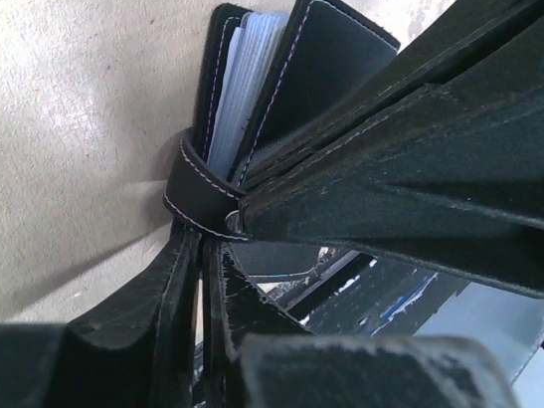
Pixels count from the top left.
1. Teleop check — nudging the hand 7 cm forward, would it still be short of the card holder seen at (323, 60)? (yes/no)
no
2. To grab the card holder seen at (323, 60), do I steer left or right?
Right, that's it.
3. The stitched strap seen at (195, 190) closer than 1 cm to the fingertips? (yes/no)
no
